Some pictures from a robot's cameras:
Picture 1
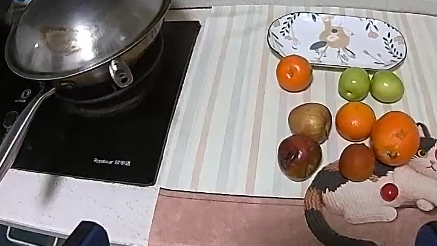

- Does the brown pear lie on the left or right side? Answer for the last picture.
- right
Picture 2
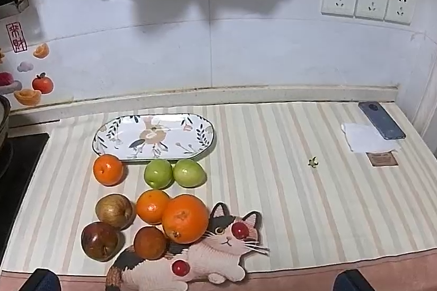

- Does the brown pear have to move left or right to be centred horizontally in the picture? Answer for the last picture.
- right
